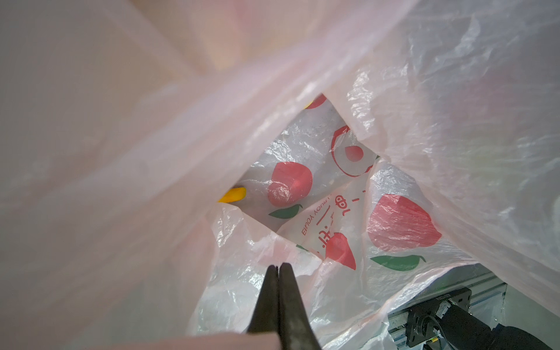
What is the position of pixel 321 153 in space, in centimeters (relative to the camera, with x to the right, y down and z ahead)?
(5.0, -1.5, 23.7)

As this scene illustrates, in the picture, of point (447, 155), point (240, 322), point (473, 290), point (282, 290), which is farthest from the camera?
point (473, 290)

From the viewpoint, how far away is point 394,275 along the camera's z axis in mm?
154

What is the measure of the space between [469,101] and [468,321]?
18.53 inches

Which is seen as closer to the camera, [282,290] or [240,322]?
[282,290]

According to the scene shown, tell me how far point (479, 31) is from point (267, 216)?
0.196m

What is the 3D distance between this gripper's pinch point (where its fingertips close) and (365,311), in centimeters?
10.1

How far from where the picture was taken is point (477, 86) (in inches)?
3.16

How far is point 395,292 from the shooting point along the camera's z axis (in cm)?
14.9

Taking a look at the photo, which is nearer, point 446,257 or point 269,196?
point 446,257

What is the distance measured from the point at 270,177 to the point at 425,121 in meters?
0.149

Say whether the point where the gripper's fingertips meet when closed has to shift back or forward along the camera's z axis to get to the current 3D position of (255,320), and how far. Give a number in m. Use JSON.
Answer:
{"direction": "back", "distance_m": 0.031}

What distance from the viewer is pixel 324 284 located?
0.522ft

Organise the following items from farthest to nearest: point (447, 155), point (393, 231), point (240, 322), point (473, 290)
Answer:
point (473, 290), point (393, 231), point (240, 322), point (447, 155)

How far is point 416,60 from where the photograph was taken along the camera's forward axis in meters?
0.087

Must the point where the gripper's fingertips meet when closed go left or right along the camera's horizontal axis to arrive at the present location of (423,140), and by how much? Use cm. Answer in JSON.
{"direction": "right", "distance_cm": 7.3}

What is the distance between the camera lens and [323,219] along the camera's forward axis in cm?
19.6

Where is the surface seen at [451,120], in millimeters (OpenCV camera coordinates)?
(78, -20, 89)

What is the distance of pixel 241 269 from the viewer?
152 millimetres

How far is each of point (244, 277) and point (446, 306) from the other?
1.513 feet

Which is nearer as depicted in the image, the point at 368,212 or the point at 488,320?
the point at 368,212

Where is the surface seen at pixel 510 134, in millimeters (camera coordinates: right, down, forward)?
(91, -12, 77)

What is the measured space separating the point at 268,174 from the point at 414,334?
410mm

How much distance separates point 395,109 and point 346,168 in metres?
0.157

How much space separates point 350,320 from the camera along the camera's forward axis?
0.148 m

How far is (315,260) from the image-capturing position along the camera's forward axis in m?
0.164

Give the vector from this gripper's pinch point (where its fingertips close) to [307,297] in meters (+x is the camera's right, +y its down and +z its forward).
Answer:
(0.023, 0.046, 0.061)
